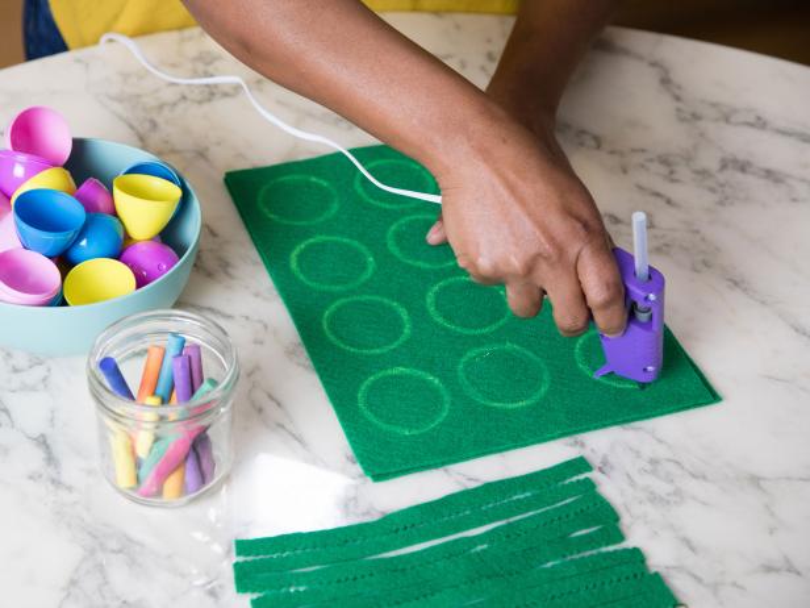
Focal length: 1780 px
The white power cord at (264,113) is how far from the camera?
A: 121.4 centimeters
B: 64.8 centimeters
A
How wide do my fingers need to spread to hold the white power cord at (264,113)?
0.6 centimeters
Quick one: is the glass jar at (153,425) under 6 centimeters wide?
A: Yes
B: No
B
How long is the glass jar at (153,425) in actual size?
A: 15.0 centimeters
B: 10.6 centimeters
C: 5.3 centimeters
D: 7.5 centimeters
B
